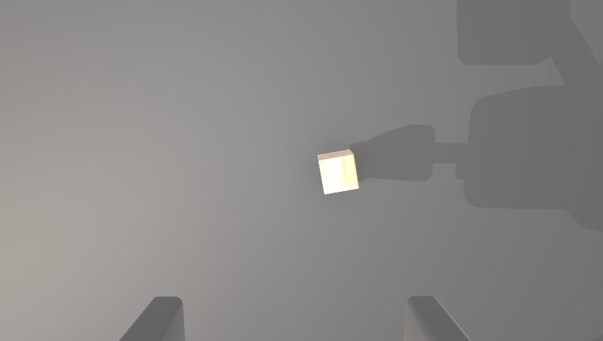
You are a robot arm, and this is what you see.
tip-to-cube at pixel (338, 171) offset:
Right by 3.6 cm, up by 0.4 cm and forward by 21.2 cm.
lateral move to align with the spot at (62, 175):
Left by 21.6 cm.
the spot at (581, 17) relative to gripper:
Right by 24.1 cm, up by 13.2 cm and forward by 23.5 cm.
the spot at (564, 194) side relative to gripper (left/right):
Right.
end effector to the spot at (62, 175) axial:
24.8 cm.
